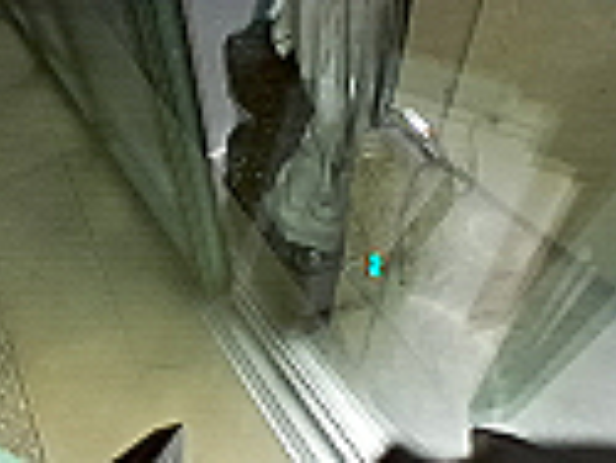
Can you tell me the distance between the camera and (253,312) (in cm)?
128.1

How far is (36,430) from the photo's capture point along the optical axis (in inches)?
44.64

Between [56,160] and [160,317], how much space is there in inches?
33.81

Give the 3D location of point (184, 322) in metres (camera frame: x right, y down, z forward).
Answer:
(-0.369, 0.274, 1.309)

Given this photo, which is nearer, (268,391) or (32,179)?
(268,391)

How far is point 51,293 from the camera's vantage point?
1.38 m

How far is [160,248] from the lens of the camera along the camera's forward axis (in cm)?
145.9

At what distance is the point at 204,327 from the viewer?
129.8 centimetres

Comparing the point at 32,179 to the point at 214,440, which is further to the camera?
the point at 32,179

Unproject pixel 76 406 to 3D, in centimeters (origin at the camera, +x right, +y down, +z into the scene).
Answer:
(-63.1, 47.9, 116.5)

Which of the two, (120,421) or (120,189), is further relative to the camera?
(120,189)

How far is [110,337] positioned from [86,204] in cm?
55.5

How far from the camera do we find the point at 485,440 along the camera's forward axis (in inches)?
4.36

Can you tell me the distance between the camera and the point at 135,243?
57.98 inches

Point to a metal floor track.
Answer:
[288, 376]

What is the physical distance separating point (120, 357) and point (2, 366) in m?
0.36

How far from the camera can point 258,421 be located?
1.16m

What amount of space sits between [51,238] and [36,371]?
48.6 centimetres
